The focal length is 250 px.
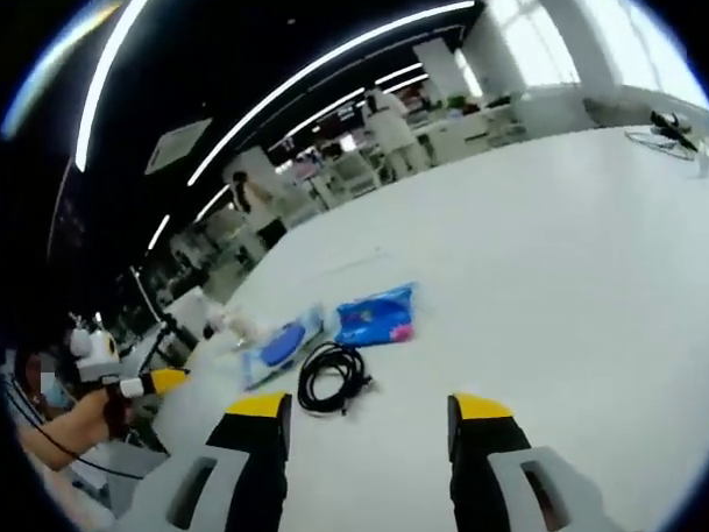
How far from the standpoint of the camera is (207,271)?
468.8 centimetres

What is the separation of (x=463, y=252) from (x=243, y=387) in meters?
0.490

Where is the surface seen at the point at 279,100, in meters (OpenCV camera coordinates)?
(-1.570, -3.454, 4.115)

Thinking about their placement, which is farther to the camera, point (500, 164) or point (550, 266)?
point (500, 164)

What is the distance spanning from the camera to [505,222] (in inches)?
15.87

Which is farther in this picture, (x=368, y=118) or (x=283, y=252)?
(x=368, y=118)

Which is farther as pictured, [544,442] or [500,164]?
[500,164]

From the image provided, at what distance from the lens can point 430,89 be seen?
4.249m

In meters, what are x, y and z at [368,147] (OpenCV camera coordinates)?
(0.164, -1.494, 2.838)

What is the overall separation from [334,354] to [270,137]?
570.0 cm

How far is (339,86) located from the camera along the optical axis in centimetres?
447.9

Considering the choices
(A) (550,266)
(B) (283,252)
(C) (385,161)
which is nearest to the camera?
(A) (550,266)

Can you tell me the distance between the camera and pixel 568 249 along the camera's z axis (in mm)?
265

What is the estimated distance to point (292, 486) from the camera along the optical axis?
0.654ft

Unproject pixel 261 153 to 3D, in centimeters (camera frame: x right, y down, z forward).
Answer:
(-209.1, -254.4, 483.0)

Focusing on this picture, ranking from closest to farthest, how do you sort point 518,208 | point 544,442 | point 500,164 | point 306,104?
point 544,442 < point 518,208 < point 500,164 < point 306,104

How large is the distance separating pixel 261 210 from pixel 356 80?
3.852 m

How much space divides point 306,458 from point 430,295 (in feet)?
0.959

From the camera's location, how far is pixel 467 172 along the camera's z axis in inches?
28.20

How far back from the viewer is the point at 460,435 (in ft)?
0.212

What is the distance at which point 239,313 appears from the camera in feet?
1.667

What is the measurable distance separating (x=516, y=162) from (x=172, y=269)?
18.329 ft

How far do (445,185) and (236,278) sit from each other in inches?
172.03
